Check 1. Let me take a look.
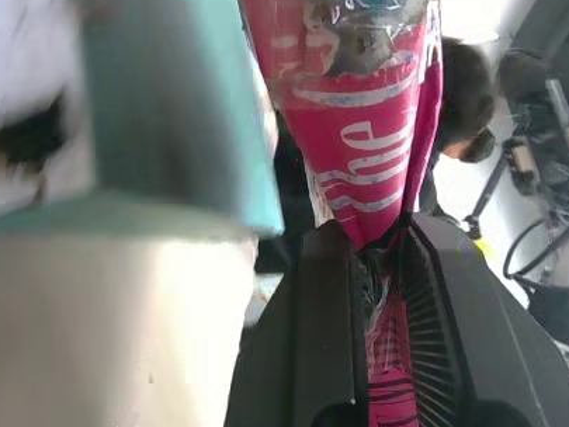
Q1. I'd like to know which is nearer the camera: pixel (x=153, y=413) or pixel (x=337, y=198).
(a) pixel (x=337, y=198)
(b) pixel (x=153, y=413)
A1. (a) pixel (x=337, y=198)

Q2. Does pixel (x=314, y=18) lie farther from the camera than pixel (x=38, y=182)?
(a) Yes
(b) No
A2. (b) No

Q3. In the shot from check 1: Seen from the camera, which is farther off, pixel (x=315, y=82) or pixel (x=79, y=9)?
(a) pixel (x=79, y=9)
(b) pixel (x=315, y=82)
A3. (a) pixel (x=79, y=9)

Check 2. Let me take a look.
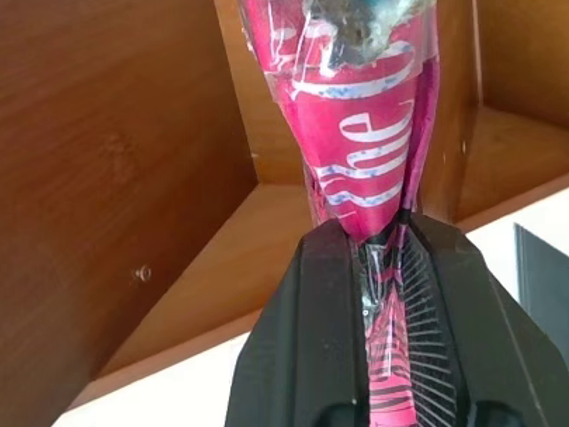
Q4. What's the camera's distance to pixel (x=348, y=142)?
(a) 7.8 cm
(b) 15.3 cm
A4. (a) 7.8 cm

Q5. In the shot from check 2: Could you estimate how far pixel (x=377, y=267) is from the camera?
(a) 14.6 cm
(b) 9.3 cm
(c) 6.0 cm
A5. (b) 9.3 cm

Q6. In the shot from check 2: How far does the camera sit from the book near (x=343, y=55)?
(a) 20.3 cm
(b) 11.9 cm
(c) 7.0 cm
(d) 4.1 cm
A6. (c) 7.0 cm

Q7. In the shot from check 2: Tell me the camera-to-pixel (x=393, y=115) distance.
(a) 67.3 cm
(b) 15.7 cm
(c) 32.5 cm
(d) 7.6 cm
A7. (d) 7.6 cm

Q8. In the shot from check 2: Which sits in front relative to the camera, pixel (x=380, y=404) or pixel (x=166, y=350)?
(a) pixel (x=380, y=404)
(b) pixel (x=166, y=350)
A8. (a) pixel (x=380, y=404)

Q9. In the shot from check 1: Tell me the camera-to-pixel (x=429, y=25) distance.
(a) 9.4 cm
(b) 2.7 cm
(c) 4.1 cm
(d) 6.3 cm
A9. (d) 6.3 cm

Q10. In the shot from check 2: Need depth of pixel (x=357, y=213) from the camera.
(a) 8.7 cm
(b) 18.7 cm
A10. (a) 8.7 cm

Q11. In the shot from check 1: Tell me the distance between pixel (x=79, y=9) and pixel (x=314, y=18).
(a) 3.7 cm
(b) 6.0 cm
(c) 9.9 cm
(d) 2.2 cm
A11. (b) 6.0 cm

